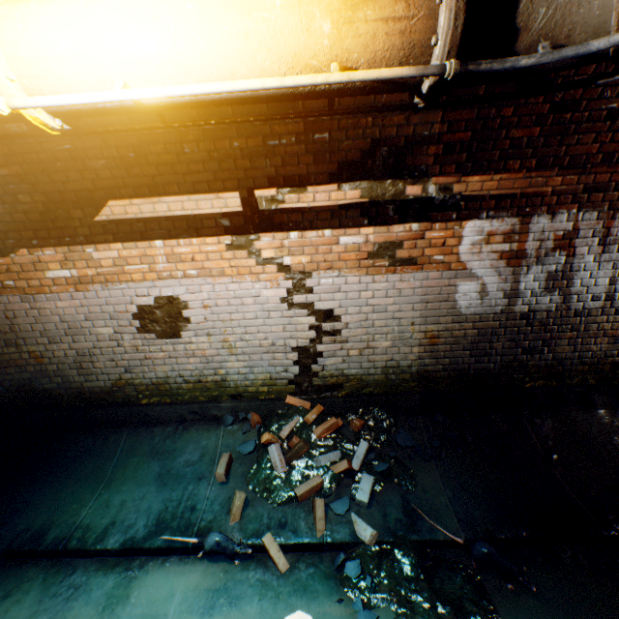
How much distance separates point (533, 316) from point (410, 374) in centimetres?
159

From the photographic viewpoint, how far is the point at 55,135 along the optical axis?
190 centimetres

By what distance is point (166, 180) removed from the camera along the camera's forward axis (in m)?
3.15

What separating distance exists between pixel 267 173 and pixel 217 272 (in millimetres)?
1227

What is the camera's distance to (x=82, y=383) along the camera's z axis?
160 inches

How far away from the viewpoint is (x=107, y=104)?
5.14 feet

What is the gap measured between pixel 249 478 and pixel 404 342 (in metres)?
2.39

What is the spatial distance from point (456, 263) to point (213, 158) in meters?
2.81

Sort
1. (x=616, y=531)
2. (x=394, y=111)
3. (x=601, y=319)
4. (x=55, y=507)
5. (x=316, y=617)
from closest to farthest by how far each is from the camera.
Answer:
1. (x=394, y=111)
2. (x=316, y=617)
3. (x=616, y=531)
4. (x=55, y=507)
5. (x=601, y=319)

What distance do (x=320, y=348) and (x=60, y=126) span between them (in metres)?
3.00

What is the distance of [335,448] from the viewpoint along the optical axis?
3648mm

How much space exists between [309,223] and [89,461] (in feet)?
12.7

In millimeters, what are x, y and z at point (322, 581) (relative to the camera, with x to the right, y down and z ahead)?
(111, 2318, 2635)

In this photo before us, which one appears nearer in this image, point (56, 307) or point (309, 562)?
point (309, 562)

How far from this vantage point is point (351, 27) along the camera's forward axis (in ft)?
4.38

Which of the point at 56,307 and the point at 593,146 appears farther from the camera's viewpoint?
the point at 56,307

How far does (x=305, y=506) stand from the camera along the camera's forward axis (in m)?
3.17

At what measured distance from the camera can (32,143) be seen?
2.91m

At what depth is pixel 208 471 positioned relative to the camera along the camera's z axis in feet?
11.8

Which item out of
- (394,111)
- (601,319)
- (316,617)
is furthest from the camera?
(601,319)

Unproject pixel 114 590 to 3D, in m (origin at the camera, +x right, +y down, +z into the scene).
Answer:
(-1.68, 2.42, 2.67)

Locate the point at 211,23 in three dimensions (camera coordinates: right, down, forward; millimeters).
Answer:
(-422, -1229, 1331)

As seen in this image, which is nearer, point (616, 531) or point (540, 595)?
point (540, 595)
